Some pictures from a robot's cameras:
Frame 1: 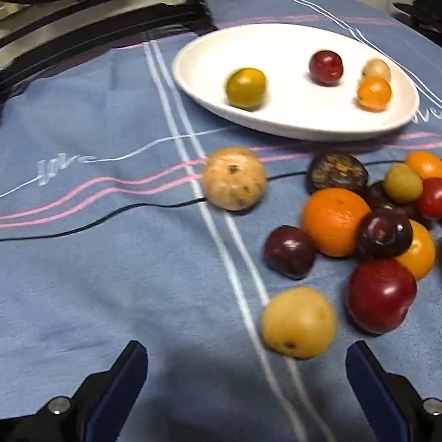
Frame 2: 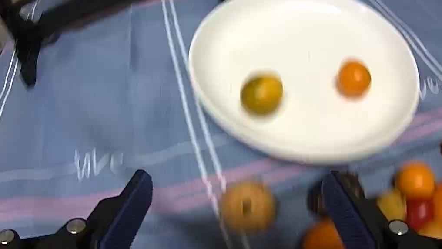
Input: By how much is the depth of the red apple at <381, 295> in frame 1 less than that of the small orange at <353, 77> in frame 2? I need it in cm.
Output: 10.4
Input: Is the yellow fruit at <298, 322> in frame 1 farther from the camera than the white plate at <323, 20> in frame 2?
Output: No
